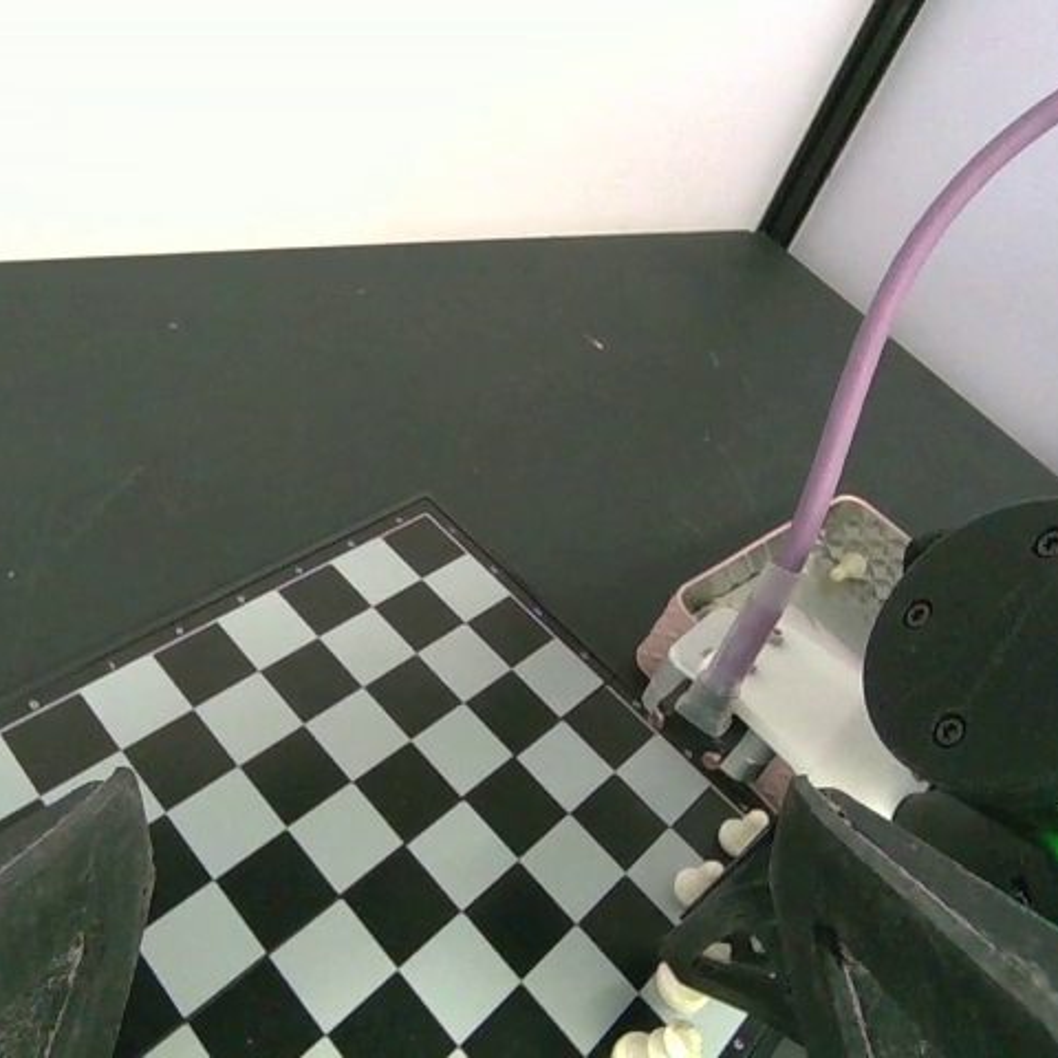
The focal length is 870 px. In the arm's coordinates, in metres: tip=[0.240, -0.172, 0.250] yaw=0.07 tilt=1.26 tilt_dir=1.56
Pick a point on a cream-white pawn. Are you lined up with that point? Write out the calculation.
Cream-white pawn: pixel (732, 827)
Spot straight below the gripper: below the picture
Gap right in the picture: about 0.167 m
Gap up in the picture: about 0.130 m
Picture right, in the arm's axes = (cos(yaw), sin(yaw)) = (cos(0.07), sin(0.07)) = (0.998, 0.070)
Picture up, in the arm's axes = (-sin(yaw), cos(yaw)) = (-0.070, 0.998)
Move = gap right * picture right + gap up * picture up = 0.167 * (0.998, 0.070) + 0.130 * (-0.070, 0.998) = (0.158, 0.141) m
New position = tip + move = (0.240, -0.172) + (0.158, 0.141) = (0.398, -0.031) m
Length of the move = sqrt(0.158^2 + 0.141^2) = 0.212 m
Lined up (within 0.02 m)? 0.212 >= 0.02, so no
